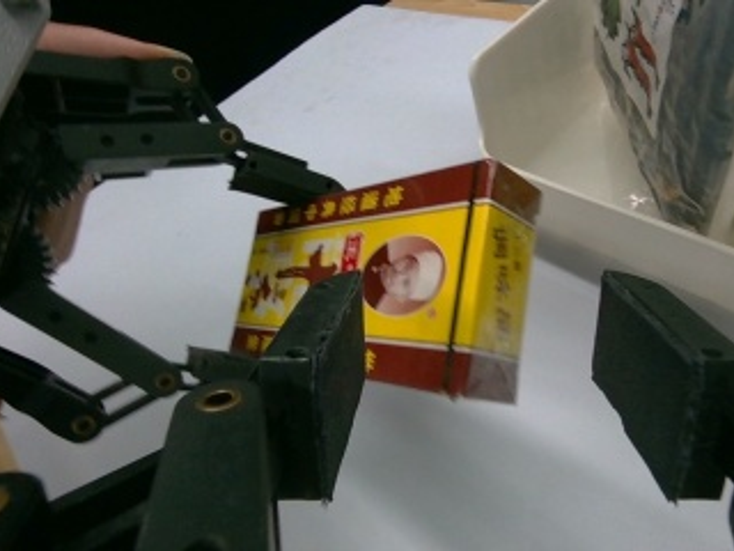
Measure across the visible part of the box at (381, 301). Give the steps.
Physical size ~ 5.7 cm
Edge pixels: (372, 379), (397, 181)
Apparent size = sqrt((397 - 372)**2 + (379 - 181)**2) = 200 px
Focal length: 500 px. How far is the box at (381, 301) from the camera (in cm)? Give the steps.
Depth = focal length * physical size / apparent size = 500 * 5.7 / 200 = 14.2 cm
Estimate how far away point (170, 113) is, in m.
0.156
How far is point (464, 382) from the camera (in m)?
0.120
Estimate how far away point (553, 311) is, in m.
0.254
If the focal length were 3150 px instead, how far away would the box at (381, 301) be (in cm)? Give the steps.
Depth = focal length * physical size / apparent size = 3150 * 5.7 / 200 = 89.8 cm
